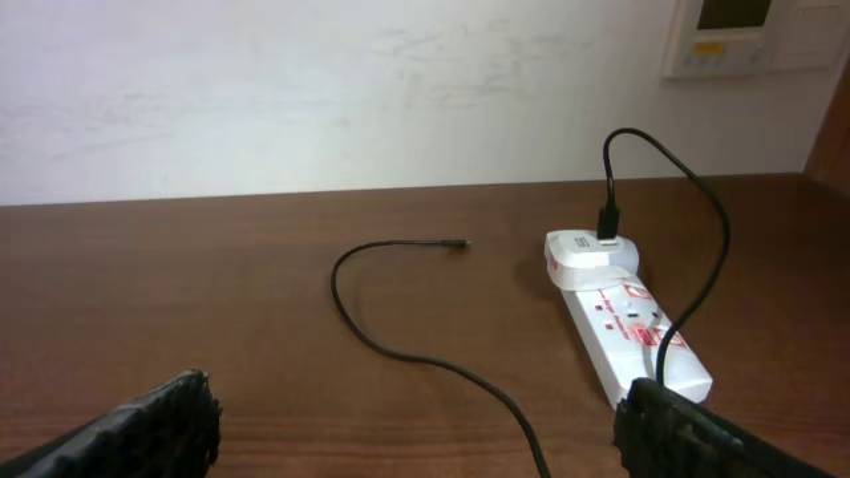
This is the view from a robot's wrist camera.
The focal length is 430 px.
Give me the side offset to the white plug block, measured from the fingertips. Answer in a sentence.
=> Laterally, the white plug block lies away from the gripper tips by 15.0 cm to the right.
